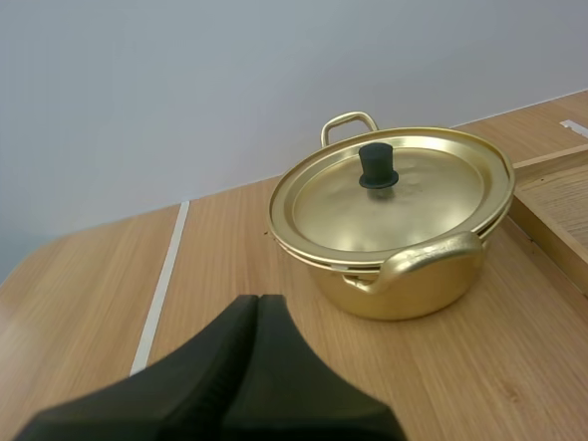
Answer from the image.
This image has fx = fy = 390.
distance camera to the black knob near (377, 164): 0.257 m
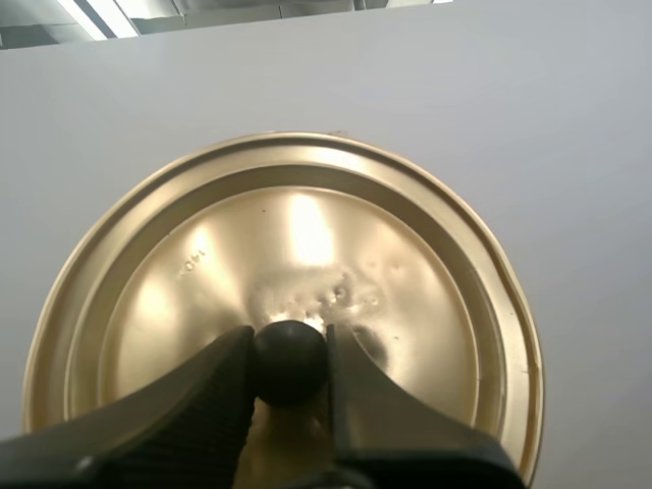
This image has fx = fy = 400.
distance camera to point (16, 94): 0.347 m
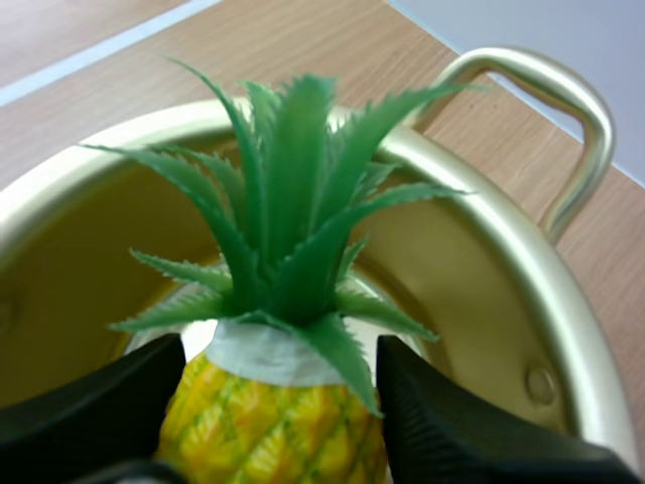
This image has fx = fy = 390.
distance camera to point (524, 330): 0.100 m
